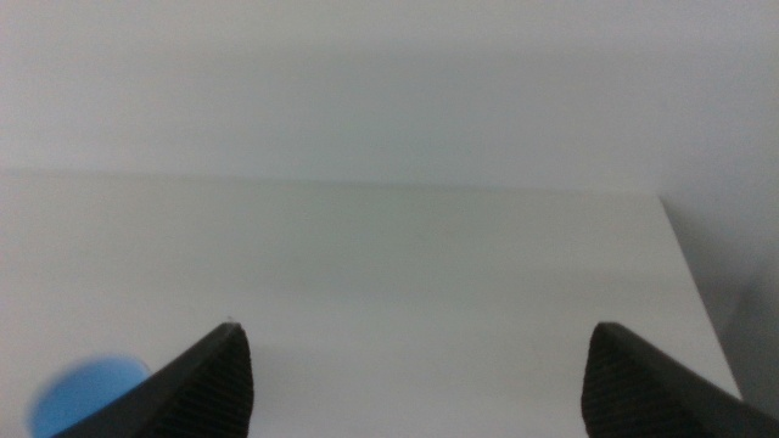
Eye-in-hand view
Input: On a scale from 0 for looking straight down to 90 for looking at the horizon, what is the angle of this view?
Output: about 53°
